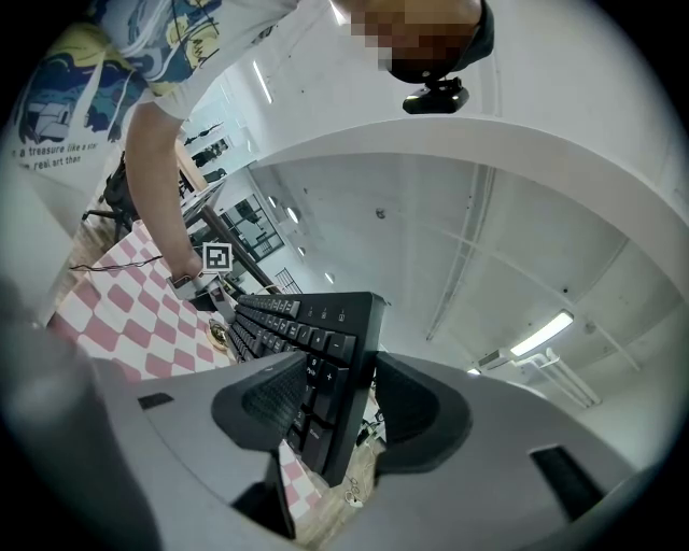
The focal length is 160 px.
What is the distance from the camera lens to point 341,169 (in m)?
3.393

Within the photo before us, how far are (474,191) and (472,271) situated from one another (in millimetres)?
1427

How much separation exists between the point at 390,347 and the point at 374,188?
5436 millimetres

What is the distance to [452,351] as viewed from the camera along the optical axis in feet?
14.158

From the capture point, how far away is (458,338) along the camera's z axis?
3764mm

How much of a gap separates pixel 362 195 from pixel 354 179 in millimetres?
406

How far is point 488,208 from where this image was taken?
61.23 inches

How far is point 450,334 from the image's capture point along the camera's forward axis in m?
3.977

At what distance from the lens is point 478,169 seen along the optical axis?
139.0 centimetres

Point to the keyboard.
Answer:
(318, 344)

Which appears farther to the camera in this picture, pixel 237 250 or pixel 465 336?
pixel 465 336

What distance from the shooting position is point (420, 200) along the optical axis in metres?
2.466

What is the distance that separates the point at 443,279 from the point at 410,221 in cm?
141.8

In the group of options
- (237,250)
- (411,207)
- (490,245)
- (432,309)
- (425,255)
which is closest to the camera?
(237,250)

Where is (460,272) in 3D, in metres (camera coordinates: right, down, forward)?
(2.192, -0.020, 2.635)

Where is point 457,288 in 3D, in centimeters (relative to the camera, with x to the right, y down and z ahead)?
(231.5, 30.6, 287.6)

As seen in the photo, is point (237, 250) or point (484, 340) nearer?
point (237, 250)

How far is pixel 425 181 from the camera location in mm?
2152
